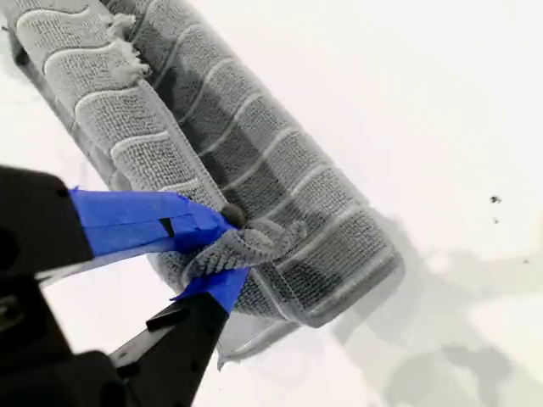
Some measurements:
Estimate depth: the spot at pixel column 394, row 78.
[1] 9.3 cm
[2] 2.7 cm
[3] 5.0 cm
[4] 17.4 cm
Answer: 4
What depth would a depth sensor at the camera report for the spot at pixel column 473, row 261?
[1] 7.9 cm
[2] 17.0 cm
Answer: 2
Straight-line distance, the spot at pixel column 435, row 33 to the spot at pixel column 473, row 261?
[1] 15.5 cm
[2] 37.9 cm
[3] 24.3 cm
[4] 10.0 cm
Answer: 4
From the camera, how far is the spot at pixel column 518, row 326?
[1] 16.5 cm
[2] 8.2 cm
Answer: 1
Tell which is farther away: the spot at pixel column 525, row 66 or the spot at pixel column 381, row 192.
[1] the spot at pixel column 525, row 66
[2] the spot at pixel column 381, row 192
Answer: 2
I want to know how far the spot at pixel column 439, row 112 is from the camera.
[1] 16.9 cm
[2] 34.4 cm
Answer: 1
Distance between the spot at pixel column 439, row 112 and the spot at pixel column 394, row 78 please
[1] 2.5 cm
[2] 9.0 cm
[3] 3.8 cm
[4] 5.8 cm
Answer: 1
